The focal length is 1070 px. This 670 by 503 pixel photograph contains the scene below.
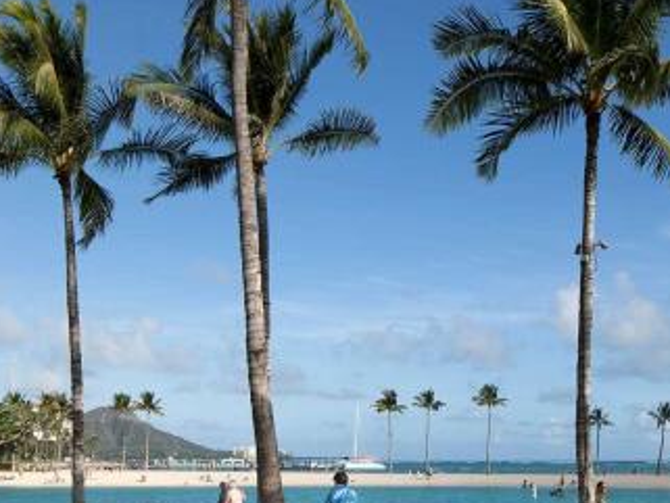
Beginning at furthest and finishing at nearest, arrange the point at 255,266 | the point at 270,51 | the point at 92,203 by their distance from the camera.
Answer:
the point at 92,203 → the point at 270,51 → the point at 255,266

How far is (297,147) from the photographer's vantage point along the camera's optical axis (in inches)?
932

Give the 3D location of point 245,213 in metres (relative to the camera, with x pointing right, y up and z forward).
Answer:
(-1.45, 0.62, 17.93)

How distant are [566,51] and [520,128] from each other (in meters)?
1.83

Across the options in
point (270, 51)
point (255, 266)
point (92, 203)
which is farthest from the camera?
point (92, 203)

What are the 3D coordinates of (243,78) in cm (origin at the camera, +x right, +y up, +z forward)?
(-150, 288, 1817)

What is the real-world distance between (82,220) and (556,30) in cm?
1425

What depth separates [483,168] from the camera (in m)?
20.9

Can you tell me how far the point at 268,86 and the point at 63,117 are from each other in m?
5.21

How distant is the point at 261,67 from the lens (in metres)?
22.7

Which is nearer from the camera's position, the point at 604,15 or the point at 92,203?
the point at 604,15

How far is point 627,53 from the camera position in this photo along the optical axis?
59.0 feet

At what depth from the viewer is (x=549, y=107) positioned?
19.6 m

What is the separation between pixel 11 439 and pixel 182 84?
906 cm

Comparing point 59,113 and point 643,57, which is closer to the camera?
point 643,57

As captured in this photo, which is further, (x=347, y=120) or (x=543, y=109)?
(x=347, y=120)

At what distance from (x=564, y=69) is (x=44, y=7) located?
12.4 metres

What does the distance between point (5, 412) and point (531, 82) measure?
13.8 metres

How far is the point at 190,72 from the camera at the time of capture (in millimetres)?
21207

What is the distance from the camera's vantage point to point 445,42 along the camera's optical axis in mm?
19640

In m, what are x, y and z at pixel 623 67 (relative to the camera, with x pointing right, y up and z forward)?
(5.13, 3.28, 18.79)

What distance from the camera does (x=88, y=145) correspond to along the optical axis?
84.1 feet

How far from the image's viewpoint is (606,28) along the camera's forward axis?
1877 centimetres
